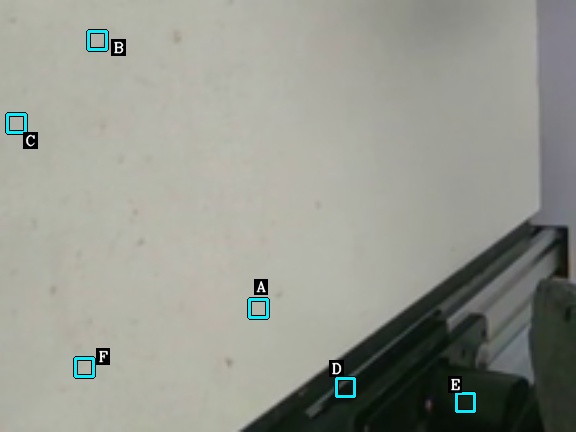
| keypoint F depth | 0.373 meters |
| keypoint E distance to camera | 0.616 meters |
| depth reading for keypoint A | 0.473 meters |
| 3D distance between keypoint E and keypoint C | 0.384 meters |
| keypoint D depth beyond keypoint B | 0.193 meters |
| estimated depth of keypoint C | 0.335 meters |
